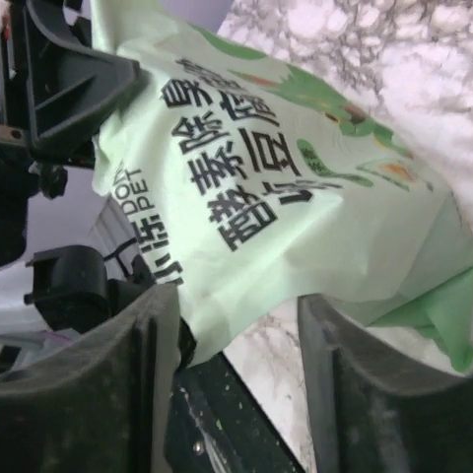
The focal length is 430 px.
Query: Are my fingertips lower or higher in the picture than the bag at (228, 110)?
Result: lower
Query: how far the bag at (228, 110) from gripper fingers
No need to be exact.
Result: 9 centimetres
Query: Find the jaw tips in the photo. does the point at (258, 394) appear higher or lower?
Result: lower
